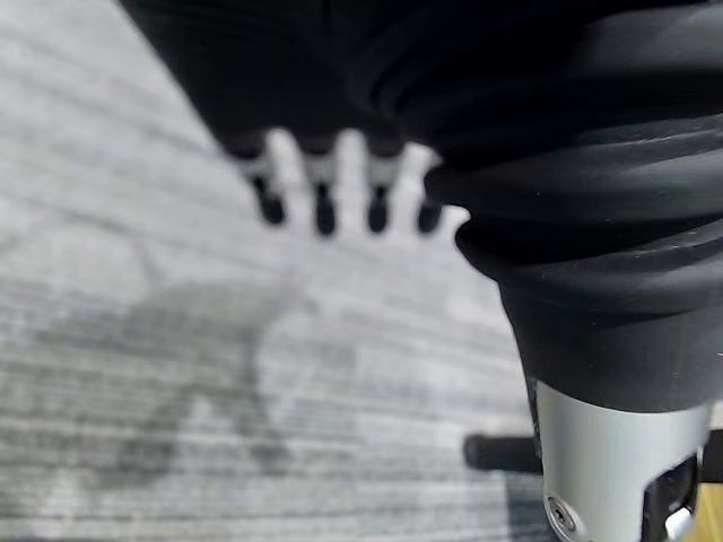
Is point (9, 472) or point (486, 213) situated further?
point (9, 472)

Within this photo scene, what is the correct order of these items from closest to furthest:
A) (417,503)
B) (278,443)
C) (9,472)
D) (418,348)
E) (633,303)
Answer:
1. (633,303)
2. (9,472)
3. (278,443)
4. (417,503)
5. (418,348)

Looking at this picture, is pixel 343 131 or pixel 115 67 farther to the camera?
pixel 115 67

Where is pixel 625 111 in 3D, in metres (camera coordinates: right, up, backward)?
(0.040, 0.028, -0.055)

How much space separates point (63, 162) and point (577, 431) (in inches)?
15.23

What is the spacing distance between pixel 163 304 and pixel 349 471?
8.25 inches

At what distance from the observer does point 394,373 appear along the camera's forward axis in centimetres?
37.7

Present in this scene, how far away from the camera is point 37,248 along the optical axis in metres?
0.253

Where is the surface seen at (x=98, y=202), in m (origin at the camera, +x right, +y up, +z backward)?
(-0.220, 0.072, -0.289)

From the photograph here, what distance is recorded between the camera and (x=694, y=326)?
73 mm

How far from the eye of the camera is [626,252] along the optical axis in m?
0.065

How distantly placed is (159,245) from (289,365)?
0.151 meters

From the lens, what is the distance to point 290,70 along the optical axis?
7.9cm

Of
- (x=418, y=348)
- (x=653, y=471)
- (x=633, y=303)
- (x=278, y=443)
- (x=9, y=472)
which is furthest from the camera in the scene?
(x=418, y=348)

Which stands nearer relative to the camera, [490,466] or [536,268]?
[536,268]

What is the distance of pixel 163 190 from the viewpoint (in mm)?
324

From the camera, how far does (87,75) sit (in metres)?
0.328

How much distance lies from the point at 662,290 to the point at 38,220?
1.180 feet

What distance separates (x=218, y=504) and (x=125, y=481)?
61 mm

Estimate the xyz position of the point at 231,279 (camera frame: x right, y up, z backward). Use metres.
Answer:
(-0.126, 0.011, -0.323)

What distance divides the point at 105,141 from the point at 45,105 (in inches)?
1.99

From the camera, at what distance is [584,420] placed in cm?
9.5

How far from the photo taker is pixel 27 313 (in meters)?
0.235
